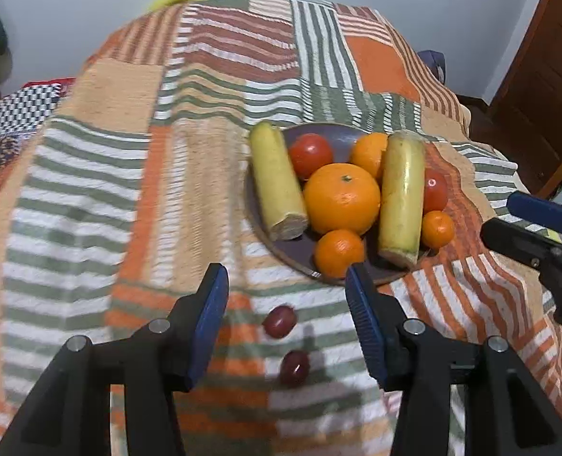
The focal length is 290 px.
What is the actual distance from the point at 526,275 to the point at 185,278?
0.332 meters

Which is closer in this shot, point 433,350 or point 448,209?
point 433,350

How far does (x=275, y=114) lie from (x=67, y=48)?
1.229m

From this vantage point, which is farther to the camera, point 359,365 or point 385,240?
point 385,240

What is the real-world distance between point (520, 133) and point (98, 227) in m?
2.290

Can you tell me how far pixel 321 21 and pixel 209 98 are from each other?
0.330 m

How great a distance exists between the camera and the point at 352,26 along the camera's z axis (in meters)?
0.486

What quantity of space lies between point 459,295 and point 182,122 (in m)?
0.323

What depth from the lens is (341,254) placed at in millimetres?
204

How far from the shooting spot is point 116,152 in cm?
26.7

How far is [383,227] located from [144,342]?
19.2 cm

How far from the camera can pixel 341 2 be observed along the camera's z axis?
39.86 inches

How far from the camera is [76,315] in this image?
0.598 feet

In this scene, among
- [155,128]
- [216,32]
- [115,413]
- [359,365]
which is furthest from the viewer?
[216,32]

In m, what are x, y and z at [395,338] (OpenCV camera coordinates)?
(0.031, 0.032, 0.074)

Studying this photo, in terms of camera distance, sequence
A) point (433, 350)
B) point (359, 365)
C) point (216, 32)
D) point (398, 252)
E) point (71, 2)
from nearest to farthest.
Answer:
point (433, 350) < point (359, 365) < point (398, 252) < point (216, 32) < point (71, 2)

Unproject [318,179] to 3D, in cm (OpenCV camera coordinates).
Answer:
(3.0, -3.9, 23.1)

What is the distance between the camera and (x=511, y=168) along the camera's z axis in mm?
342

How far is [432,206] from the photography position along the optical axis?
24.0cm

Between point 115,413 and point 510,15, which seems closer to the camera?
point 115,413

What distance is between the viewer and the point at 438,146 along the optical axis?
349mm

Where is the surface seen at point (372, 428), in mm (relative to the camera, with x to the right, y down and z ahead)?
(60, 137, 157)

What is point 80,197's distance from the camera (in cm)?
22.1
